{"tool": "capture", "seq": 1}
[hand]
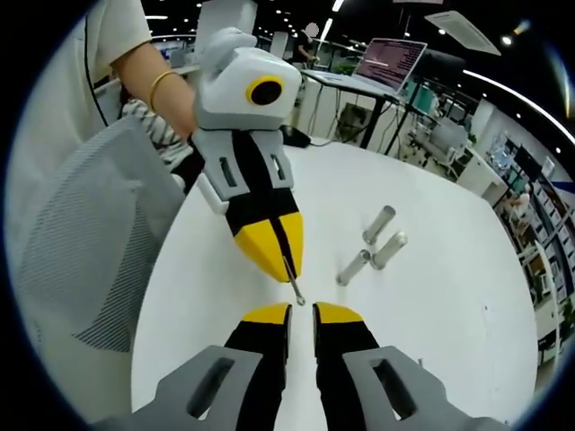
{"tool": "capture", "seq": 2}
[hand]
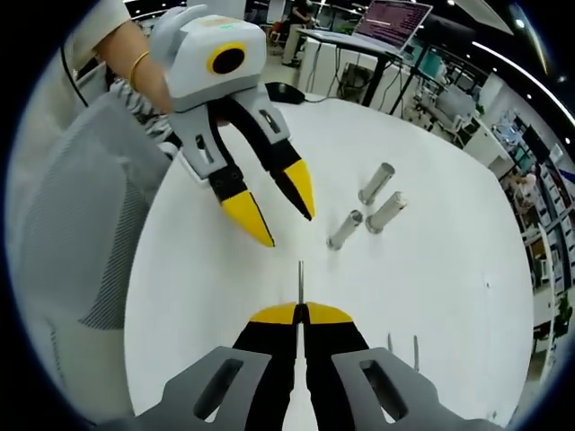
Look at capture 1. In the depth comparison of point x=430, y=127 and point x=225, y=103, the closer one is point x=225, y=103.
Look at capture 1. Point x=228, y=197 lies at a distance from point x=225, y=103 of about 6.5 cm.
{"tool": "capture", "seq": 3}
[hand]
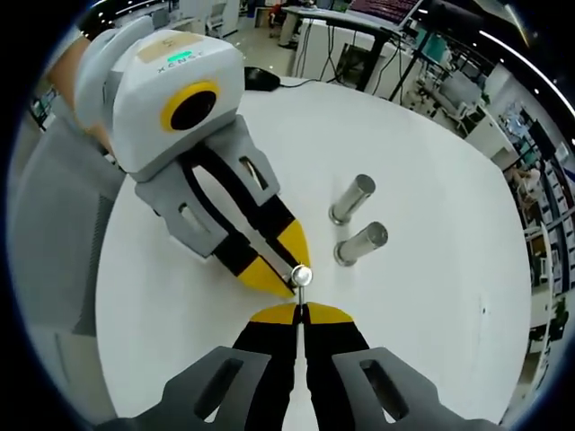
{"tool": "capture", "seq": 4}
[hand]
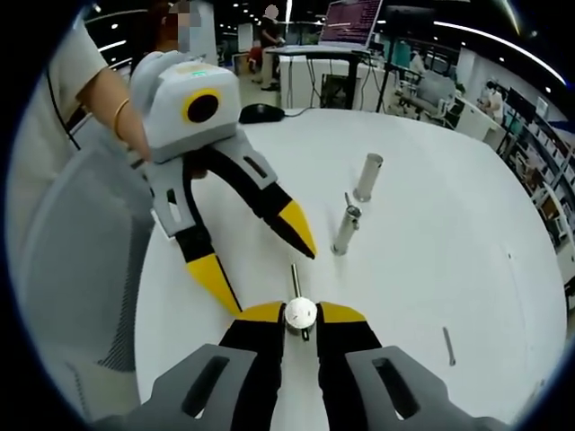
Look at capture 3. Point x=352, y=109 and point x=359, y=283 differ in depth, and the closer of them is point x=359, y=283.
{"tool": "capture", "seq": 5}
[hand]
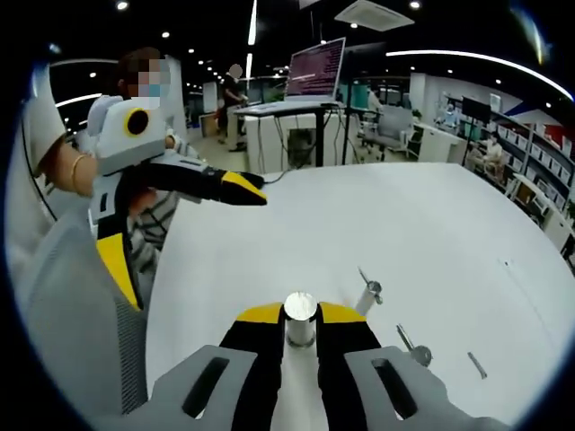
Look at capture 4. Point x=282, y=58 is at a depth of 146.8 cm.
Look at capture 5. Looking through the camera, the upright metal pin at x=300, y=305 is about 11.0 cm away.
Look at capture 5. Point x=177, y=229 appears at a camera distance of 29.3 cm.
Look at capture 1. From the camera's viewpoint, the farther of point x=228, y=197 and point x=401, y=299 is point x=401, y=299.
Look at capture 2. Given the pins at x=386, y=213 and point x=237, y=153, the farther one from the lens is point x=237, y=153.
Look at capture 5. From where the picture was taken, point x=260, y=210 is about 33.8 cm away.
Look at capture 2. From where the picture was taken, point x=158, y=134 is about 52.0 cm away.
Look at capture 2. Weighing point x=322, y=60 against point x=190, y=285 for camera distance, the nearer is point x=190, y=285.
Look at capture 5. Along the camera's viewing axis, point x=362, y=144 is 278.3 cm out.
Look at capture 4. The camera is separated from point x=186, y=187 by 12.0 cm.
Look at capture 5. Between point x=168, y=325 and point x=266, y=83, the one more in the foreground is point x=168, y=325.
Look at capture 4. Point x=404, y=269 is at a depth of 18.3 cm.
